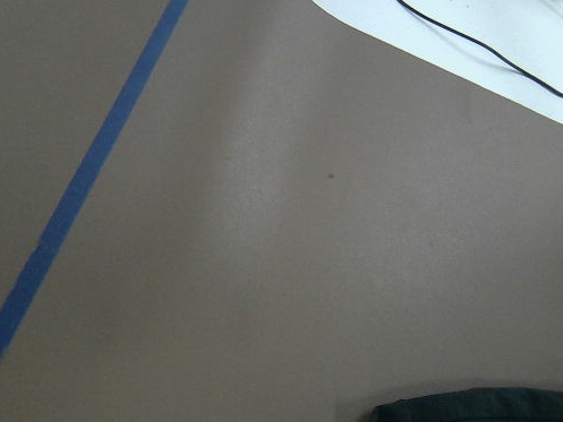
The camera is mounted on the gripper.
How far into the scene is point [211, 298], counting from the camera? Answer: around 25.8 cm
Distance of point [389, 171] from the lens? Answer: around 31.9 cm
Between point [100, 163] and point [33, 224], what's the distance? Answer: around 4.4 cm
how far between point [211, 298] and point [389, 171] Answer: around 13.5 cm
Which is farther from the spot the photo was taken from, point [33, 224] or point [54, 19]? Answer: point [54, 19]
